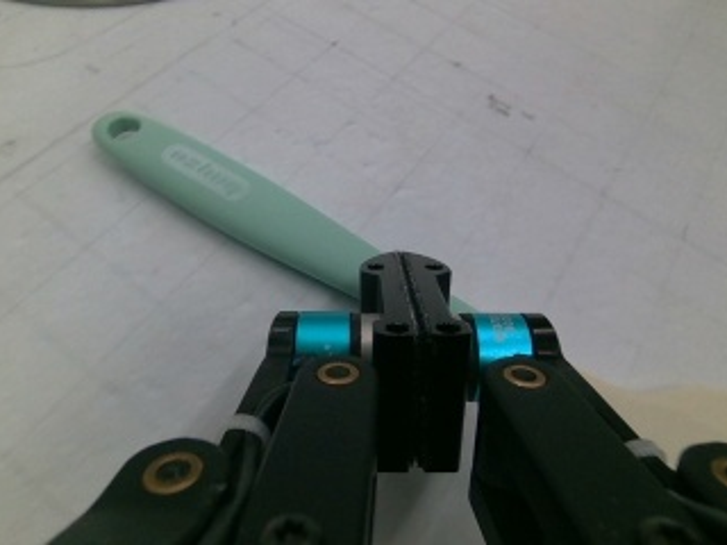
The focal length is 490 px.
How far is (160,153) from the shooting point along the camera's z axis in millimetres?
124

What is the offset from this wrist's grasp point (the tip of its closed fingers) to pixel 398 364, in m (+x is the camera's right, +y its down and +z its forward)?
(-0.002, 0.007, -0.038)

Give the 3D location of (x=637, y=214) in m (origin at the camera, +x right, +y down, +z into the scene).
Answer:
(0.077, -0.016, 0.139)

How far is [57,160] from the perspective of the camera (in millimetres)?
124

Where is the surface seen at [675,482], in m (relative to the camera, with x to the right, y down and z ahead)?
(0.036, 0.024, 0.057)

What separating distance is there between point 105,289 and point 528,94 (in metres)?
0.136

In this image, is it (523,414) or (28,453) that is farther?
(28,453)

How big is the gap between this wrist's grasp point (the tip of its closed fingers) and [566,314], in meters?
0.043

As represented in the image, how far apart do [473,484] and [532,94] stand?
0.420ft

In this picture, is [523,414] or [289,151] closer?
[523,414]

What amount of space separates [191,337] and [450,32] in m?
0.134

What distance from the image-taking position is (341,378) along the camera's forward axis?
0.230 feet

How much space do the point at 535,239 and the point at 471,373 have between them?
0.064 m

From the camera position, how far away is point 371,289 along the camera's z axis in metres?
0.093

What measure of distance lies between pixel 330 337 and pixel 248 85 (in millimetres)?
97

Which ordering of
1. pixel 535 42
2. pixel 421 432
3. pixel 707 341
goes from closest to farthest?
pixel 421 432 < pixel 707 341 < pixel 535 42

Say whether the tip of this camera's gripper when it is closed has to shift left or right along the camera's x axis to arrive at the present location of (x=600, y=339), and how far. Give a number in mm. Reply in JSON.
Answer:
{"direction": "right", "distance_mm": 50}

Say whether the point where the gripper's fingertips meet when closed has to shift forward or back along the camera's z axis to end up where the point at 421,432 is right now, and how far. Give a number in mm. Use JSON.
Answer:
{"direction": "back", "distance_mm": 36}

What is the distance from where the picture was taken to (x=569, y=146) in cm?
14.9

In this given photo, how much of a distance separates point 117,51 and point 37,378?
101 mm

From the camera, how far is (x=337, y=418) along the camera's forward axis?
6.0 cm

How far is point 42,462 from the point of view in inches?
3.56

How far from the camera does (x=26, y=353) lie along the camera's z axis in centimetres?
10.0

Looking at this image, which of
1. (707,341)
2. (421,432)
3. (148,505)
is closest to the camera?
(148,505)

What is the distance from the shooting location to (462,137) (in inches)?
5.74

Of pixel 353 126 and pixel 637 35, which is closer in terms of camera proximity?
pixel 353 126

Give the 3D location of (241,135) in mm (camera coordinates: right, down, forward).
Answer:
(-34, -38, 136)
